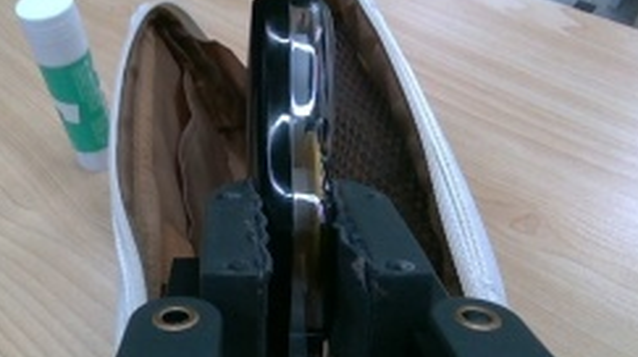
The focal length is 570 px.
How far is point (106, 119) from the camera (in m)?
0.30
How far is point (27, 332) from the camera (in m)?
0.25
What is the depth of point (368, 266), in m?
0.08
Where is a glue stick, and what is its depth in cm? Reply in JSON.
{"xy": [48, 14], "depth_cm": 24.3}
